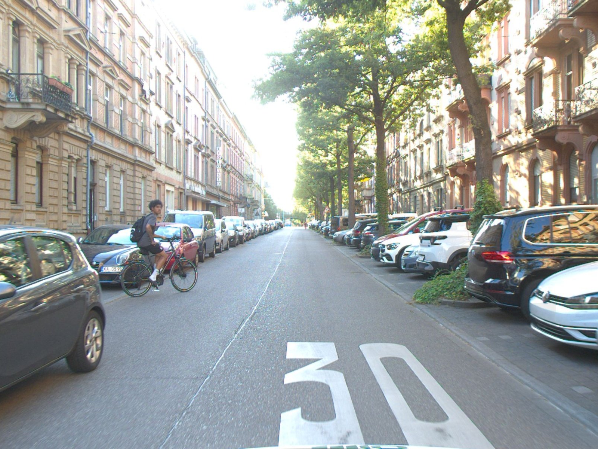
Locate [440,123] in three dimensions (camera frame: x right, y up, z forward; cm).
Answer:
(1051, 713, 4428)

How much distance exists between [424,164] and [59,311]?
47.2m

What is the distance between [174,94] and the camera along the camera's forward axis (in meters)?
45.7

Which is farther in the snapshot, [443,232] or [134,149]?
[134,149]

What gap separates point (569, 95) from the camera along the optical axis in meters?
23.9

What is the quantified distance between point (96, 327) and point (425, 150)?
152ft

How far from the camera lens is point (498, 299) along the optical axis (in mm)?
8828

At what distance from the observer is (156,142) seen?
39.6 metres

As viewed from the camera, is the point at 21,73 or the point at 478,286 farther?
the point at 21,73

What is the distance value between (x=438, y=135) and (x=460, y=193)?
7.48 metres

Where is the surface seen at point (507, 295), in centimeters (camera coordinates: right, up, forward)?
(304, -98, 869)

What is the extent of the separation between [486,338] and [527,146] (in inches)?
842

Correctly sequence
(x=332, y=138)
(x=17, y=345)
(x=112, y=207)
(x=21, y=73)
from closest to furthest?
(x=17, y=345)
(x=21, y=73)
(x=112, y=207)
(x=332, y=138)

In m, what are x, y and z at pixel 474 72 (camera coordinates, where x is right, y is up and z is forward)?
(3.50, 2.89, 11.91)

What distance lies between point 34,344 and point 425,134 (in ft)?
156

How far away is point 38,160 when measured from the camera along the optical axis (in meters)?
22.5

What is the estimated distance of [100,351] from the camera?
6508 millimetres

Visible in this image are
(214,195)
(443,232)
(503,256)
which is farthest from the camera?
(214,195)

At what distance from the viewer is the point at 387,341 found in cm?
783

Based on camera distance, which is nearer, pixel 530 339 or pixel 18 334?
pixel 18 334

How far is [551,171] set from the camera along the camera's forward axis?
24.8 meters

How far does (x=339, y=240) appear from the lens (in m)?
38.7

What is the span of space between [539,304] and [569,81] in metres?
19.7
